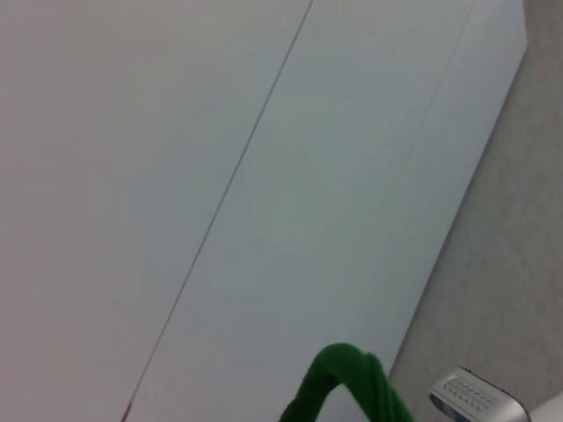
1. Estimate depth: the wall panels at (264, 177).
0.55 metres.
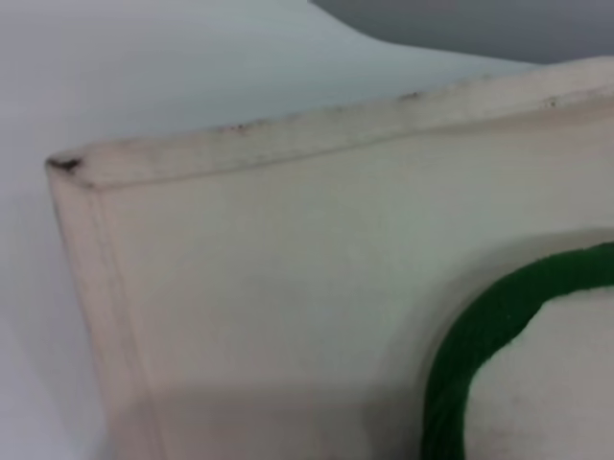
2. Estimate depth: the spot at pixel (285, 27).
0.29 metres.
